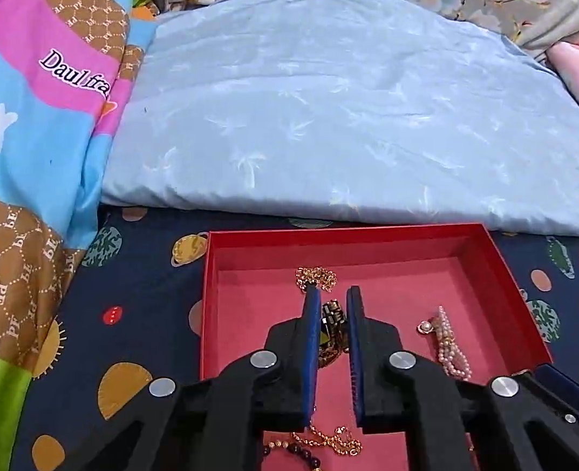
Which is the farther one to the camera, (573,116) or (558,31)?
(558,31)

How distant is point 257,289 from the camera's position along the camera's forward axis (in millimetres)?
270

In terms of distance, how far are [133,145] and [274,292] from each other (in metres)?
0.22

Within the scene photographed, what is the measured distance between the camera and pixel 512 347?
218 millimetres

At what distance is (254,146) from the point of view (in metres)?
0.34

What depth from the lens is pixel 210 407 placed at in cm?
6.3

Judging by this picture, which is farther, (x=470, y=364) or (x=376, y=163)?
(x=376, y=163)

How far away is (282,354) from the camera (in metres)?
0.09

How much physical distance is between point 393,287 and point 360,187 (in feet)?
0.33

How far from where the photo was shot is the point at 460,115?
434mm

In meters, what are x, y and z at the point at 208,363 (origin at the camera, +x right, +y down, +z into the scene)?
(-0.052, 0.080, 0.192)

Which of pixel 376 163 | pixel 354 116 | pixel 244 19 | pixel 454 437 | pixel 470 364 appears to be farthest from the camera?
pixel 244 19

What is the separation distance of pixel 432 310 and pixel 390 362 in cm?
21.3

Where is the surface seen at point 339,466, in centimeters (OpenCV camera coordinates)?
(2.7, 15.5, 18.1)

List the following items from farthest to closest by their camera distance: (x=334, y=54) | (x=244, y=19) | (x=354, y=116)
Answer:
1. (x=244, y=19)
2. (x=334, y=54)
3. (x=354, y=116)

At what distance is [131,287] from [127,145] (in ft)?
0.52

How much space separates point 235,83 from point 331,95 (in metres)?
0.13

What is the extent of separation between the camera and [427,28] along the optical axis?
2.367ft

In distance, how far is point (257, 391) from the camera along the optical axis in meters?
0.07

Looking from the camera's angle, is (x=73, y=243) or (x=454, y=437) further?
(x=73, y=243)

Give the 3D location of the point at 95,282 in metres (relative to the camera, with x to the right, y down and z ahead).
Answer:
(-0.178, 0.046, 0.265)

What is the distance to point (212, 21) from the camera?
0.61 metres

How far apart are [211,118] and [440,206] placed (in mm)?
270
